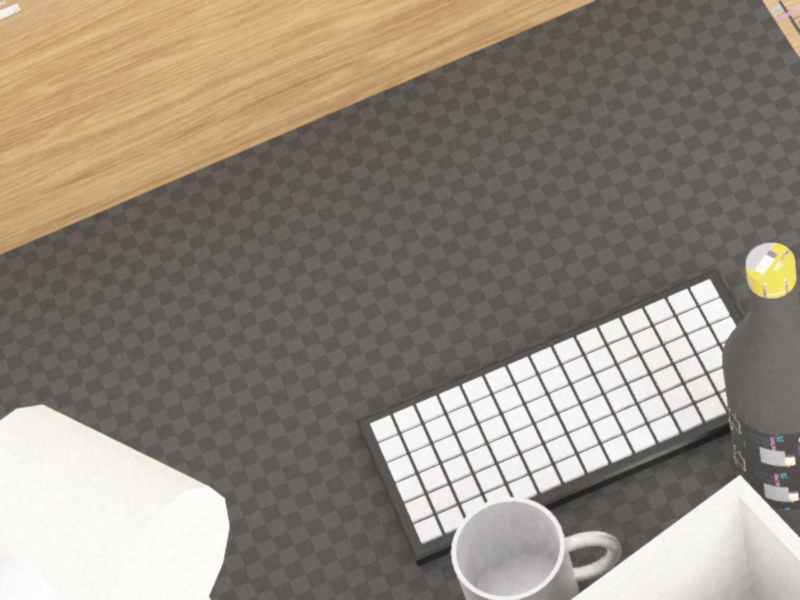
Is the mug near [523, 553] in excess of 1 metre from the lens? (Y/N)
Y
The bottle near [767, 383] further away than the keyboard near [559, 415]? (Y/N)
N
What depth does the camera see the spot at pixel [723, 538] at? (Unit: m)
1.53 metres
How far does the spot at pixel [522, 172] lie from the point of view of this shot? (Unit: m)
1.87 metres
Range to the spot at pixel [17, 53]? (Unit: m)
1.76 metres
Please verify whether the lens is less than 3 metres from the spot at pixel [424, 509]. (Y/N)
Y
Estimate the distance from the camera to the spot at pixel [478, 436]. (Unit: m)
1.73 metres
